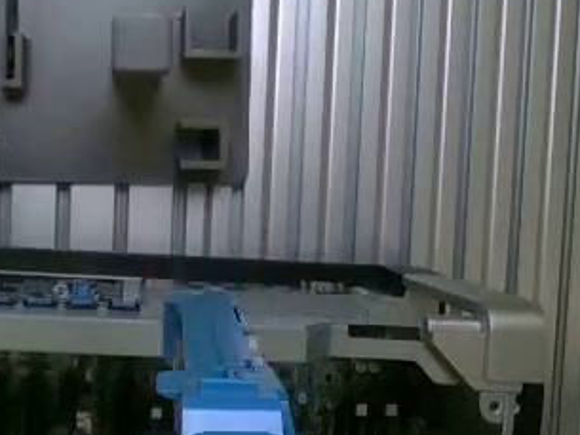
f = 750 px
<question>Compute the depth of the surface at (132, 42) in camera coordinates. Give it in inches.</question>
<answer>About 13.9 inches.</answer>
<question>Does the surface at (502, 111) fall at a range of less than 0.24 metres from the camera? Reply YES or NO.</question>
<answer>NO.</answer>
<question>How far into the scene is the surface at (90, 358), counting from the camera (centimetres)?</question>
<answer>About 47.8 centimetres.</answer>
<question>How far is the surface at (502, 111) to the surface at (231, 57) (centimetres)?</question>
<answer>About 20.2 centimetres.</answer>
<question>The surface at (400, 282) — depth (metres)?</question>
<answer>About 0.490 metres.</answer>
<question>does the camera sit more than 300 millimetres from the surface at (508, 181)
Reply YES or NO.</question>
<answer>YES.</answer>
